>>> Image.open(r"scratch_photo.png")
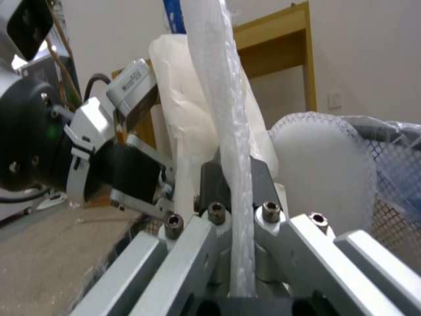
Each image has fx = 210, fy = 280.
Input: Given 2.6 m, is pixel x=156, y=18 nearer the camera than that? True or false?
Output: True.
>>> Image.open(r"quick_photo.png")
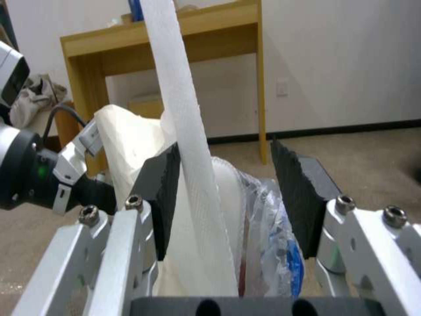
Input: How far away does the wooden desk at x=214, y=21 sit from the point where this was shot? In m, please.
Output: Its depth is about 1.29 m.
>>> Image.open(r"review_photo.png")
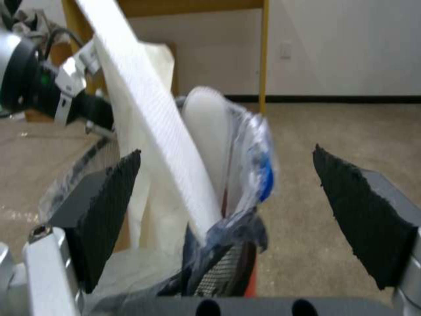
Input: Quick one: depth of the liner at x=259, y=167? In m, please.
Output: Close to 0.22 m.
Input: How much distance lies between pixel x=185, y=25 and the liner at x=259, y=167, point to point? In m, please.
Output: Around 1.76 m, point to point.
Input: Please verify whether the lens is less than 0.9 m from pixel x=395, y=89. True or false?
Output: False.
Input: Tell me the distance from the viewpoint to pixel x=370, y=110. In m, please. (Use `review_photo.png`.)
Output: I'd say 1.60 m.
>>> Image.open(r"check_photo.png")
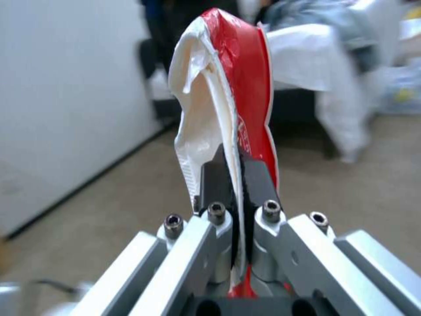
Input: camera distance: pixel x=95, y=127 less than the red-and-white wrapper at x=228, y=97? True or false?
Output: False.
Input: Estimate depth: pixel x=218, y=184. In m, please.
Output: I'd estimate 0.11 m.
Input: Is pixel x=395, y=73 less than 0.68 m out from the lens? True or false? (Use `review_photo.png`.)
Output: False.
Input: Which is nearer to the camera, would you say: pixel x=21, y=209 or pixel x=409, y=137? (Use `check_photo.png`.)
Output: It's pixel x=409, y=137.
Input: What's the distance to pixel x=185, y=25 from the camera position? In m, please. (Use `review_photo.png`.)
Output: It's 1.75 m away.
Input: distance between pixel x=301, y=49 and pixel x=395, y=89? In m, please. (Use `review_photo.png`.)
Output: Just about 0.78 m.
